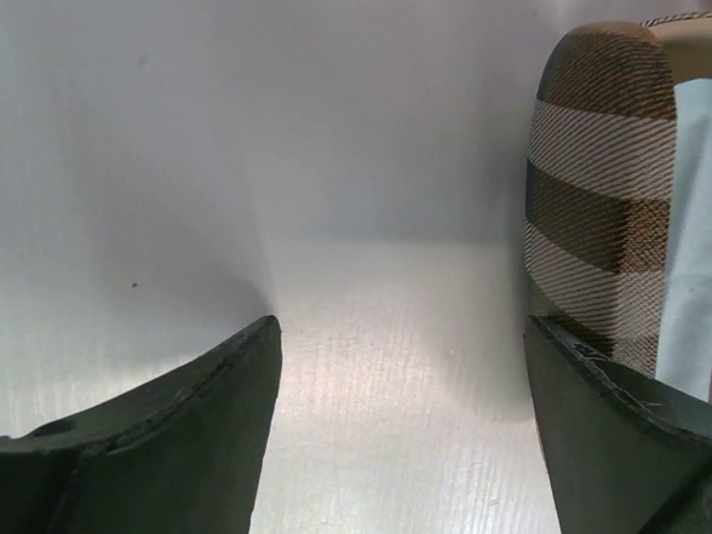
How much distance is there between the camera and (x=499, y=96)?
15.4cm

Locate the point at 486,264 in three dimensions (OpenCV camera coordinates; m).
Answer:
(0.044, -0.001, 0.172)

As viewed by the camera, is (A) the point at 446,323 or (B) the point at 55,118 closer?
(B) the point at 55,118

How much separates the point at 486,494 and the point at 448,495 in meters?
0.019

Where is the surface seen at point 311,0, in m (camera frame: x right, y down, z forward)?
(-0.011, -0.066, 0.131)

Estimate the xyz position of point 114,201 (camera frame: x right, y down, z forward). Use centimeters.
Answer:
(-5.8, -1.6, 13.3)

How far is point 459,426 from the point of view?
193mm

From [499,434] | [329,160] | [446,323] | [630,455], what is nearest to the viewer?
[630,455]

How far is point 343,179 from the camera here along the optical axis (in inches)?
5.83

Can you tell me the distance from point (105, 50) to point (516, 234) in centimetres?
12.6

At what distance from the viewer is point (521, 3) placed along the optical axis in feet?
0.480

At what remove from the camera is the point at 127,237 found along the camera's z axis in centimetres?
13.6

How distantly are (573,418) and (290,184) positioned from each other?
91 mm

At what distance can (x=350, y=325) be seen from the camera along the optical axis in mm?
164

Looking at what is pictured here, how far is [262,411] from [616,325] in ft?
0.291

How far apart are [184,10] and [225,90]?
0.019 metres

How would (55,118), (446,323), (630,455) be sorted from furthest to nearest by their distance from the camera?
1. (446,323)
2. (55,118)
3. (630,455)

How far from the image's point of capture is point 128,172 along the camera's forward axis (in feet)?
0.432

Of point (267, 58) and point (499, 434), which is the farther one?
point (499, 434)

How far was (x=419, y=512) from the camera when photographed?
20.1 centimetres

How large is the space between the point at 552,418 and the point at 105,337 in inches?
4.51

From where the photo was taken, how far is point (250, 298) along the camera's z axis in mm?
151
